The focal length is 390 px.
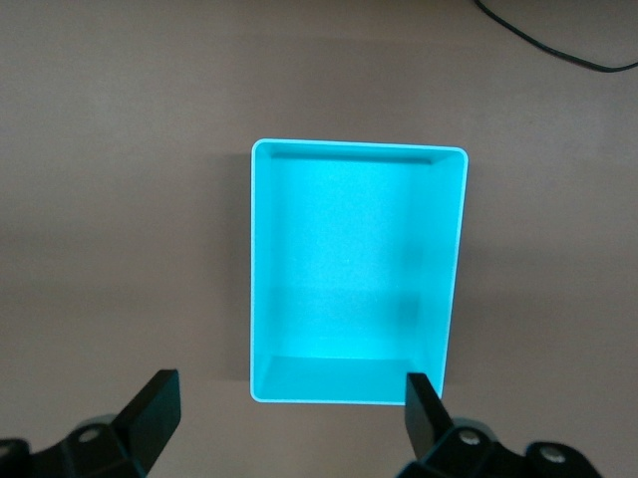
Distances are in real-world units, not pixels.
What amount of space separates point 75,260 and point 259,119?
0.987 ft

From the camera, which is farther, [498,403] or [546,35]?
[498,403]

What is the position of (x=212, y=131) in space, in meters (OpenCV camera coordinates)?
(-0.133, -0.133, 0.471)

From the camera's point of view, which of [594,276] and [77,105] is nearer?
[77,105]

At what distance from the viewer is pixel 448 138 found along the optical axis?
1.568ft

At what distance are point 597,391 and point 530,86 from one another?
0.435 metres

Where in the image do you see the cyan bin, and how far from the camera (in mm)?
(257, 279), 423 mm

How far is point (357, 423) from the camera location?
0.549 meters

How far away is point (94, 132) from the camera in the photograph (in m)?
0.468

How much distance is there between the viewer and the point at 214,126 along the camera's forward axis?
0.470m

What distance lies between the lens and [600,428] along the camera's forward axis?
1.822 ft

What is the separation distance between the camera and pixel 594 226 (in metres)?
0.500

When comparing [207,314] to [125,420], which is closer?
[125,420]

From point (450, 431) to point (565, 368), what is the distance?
54.1 cm

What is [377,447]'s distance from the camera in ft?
1.825

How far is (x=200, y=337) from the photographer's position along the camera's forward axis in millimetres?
519

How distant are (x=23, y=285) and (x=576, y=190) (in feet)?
2.397

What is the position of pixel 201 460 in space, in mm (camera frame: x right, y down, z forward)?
(-174, 320, 555)
